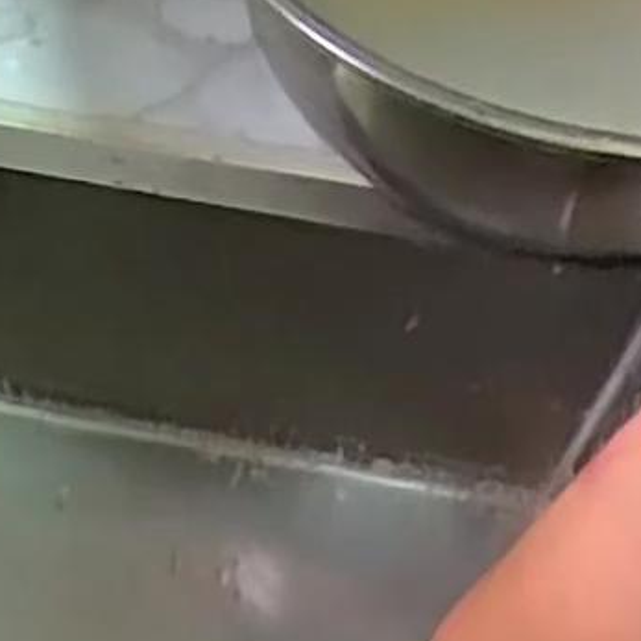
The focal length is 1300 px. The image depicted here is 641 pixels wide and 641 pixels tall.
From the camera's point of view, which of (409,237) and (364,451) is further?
(364,451)

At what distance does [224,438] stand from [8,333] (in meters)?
0.127

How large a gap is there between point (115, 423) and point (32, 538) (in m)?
0.074

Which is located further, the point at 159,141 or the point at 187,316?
the point at 187,316

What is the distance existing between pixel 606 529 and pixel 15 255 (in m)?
0.365

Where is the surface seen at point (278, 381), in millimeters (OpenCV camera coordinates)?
(-21, 30, 653)

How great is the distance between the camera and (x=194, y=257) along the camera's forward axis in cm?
58.4

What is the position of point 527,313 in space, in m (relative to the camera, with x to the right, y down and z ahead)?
(0.089, -0.004, 0.572)

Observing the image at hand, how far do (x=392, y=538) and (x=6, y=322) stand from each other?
0.225 meters

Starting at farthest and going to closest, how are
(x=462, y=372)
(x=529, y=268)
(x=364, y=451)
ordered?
1. (x=364, y=451)
2. (x=462, y=372)
3. (x=529, y=268)

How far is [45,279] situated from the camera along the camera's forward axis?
2.015ft

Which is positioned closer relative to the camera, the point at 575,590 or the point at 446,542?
the point at 575,590

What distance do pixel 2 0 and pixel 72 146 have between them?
9.9 centimetres

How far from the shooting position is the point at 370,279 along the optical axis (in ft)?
1.887

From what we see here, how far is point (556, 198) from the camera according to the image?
50.1cm

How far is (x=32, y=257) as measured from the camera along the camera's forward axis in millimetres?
601

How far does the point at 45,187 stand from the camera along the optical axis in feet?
1.832

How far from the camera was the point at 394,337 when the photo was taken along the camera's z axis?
608 mm

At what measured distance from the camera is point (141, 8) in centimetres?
61.1

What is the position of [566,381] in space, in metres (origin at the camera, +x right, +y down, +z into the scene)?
(0.113, 0.028, 0.615)

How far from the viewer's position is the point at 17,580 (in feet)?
2.122

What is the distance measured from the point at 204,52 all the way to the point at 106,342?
0.156m

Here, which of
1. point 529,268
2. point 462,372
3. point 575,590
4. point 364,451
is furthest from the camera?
point 364,451
